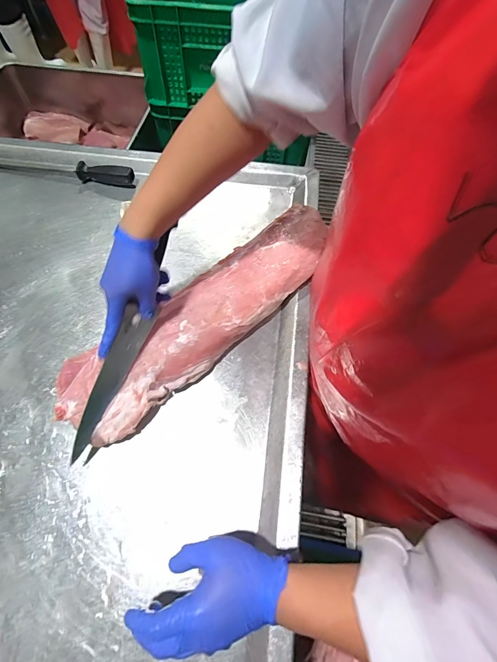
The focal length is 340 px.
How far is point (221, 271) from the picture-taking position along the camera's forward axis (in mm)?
560

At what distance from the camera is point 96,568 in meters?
0.453

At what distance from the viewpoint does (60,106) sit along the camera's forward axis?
4.367 ft

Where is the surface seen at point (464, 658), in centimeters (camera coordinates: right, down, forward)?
(14.8, 22.5, 27.4)

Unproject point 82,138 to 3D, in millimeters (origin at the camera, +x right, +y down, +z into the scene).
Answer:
(-712, -831, 1333)

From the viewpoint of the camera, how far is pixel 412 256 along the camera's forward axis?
0.229m

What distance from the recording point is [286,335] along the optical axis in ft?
1.851

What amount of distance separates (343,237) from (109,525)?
466 mm

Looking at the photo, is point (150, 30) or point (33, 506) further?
point (150, 30)

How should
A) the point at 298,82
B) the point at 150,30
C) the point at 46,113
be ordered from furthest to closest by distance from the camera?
the point at 46,113, the point at 150,30, the point at 298,82

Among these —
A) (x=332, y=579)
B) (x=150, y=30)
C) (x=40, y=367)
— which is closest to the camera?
(x=332, y=579)

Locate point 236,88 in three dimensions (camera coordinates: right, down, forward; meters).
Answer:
(-0.013, -0.252, 0.327)

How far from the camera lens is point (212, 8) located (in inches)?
28.86

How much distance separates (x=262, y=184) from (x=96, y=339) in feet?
1.472

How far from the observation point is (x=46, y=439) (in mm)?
505

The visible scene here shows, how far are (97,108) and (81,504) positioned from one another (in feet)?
5.075

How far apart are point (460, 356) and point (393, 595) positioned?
0.713 ft

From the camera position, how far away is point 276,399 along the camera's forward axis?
0.526 meters

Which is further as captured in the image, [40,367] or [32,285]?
[32,285]

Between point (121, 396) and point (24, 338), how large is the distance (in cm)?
23.9

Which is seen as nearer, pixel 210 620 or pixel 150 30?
pixel 210 620

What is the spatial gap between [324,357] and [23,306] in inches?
21.17

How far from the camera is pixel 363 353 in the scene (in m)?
0.298
